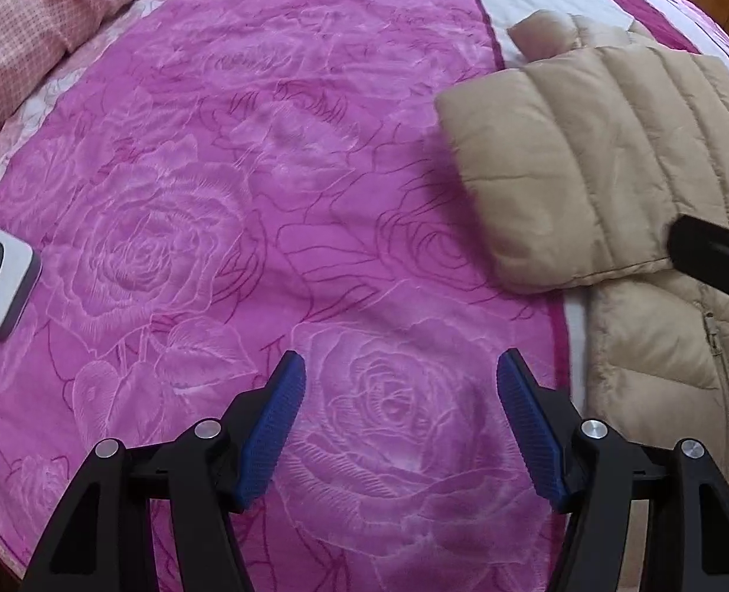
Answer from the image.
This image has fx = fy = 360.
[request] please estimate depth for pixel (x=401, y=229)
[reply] 16.7 cm
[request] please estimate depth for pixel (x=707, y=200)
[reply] 11.8 cm
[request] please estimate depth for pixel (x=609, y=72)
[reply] 13.3 cm
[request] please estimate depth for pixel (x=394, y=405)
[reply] 13.0 cm
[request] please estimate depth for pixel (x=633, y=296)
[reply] 13.5 cm
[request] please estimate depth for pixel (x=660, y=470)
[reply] 5.7 cm
